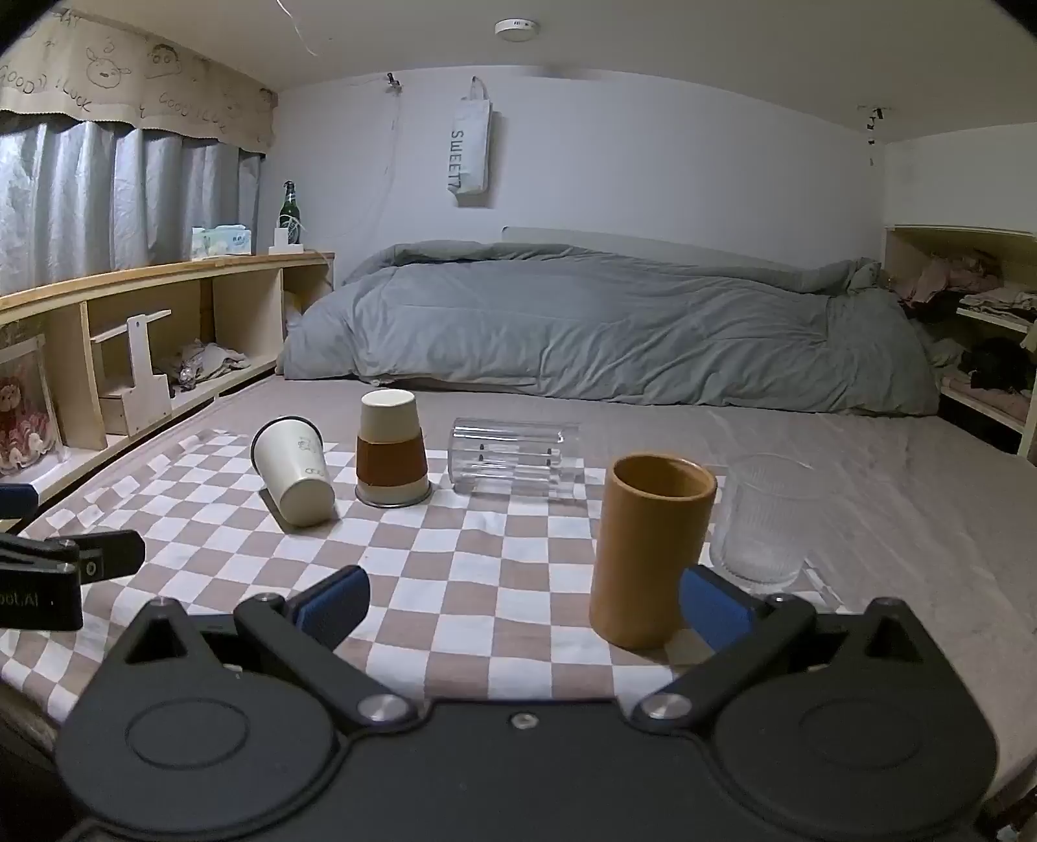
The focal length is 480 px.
From the camera's viewpoint, would 'go left of the tan cup at (656, 507)' be a good hint for finding the white cup at (286, 445)? Format: JSON
=> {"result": "yes"}
Which wording, farther from or closer to, turns 'the tan cup at (656, 507) is ___ the lens than the white cup at (286, 445)' into a correct statement? Format: JSON
=> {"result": "closer to"}
To set a cup down as far from the white cup at (286, 445) as possible, which side of the image should it go on, left or right? Format: JSON
=> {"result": "right"}
If the tan cup at (656, 507) and the white cup at (286, 445) swapped places, would the tan cup at (656, 507) look bigger to the camera afterward? Format: JSON
=> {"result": "no"}
